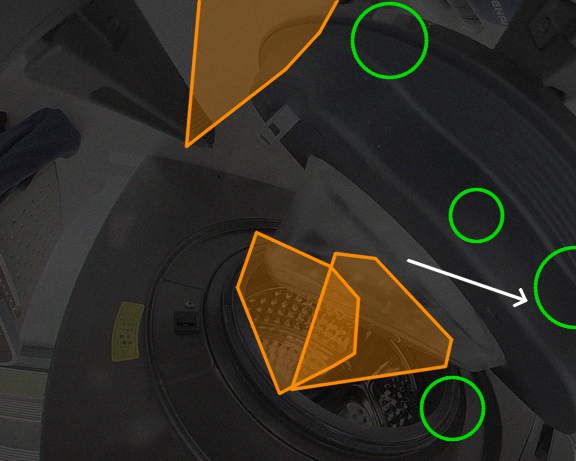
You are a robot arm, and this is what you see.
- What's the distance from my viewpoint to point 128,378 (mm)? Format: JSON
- {"answer_mm": 126}
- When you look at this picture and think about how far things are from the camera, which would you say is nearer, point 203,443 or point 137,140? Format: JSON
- {"answer": "point 203,443"}
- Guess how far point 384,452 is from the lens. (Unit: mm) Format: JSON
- {"answer_mm": 130}
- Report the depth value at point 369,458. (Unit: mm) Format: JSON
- {"answer_mm": 125}
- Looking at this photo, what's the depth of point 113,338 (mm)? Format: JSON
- {"answer_mm": 147}
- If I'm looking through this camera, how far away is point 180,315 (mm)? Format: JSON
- {"answer_mm": 195}
